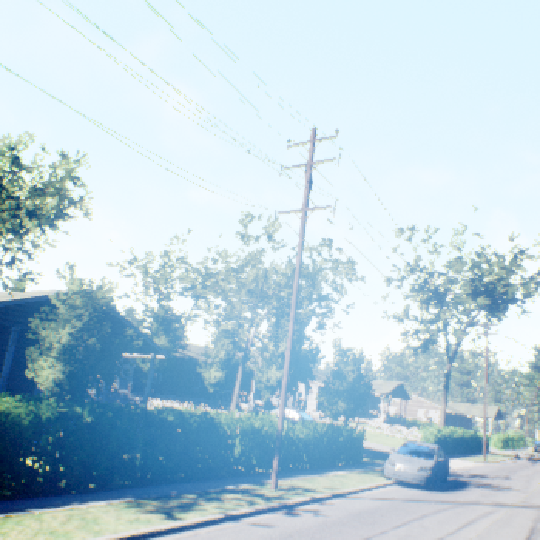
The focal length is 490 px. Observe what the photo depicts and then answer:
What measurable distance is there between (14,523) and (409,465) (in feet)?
46.8

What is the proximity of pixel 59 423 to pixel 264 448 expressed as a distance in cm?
804

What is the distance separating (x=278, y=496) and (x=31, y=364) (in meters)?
9.70

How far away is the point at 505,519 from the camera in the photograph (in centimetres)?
1371

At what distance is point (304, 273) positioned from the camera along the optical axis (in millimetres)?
21793

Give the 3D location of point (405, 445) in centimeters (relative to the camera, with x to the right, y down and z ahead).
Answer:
(579, 759, 2025)

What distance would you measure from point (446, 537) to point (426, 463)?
8.18m

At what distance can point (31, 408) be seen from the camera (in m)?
10.8

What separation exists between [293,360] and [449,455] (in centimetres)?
1713

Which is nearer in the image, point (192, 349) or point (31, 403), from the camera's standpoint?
point (31, 403)

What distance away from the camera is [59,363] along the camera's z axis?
55.5 feet

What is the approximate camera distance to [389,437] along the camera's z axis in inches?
1954

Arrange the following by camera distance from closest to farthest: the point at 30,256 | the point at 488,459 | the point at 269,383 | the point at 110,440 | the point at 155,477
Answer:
the point at 110,440 < the point at 155,477 < the point at 269,383 < the point at 488,459 < the point at 30,256

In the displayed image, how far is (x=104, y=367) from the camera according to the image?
58.1ft

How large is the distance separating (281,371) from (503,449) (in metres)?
45.7

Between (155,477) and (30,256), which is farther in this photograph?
(30,256)

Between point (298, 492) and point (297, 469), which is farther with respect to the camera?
point (297, 469)

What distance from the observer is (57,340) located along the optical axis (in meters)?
17.0

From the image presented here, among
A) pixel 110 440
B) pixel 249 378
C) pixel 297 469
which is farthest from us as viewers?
pixel 249 378

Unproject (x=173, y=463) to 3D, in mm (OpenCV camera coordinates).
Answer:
(-2694, 5596, 13866)

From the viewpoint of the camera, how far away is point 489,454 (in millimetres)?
46362

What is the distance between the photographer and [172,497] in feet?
38.7

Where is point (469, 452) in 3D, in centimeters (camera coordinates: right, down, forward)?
(1994, 1848, 4682)
